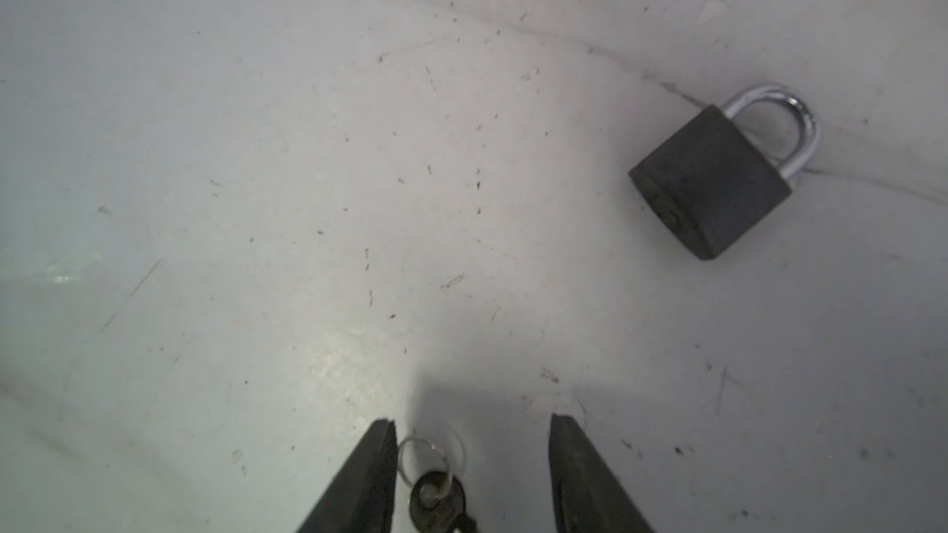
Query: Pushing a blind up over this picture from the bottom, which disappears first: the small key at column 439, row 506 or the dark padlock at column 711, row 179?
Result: the small key
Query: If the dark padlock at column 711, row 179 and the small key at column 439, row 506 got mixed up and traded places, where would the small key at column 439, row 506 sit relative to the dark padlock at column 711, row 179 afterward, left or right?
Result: right
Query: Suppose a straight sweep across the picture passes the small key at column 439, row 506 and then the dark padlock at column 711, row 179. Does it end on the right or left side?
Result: right
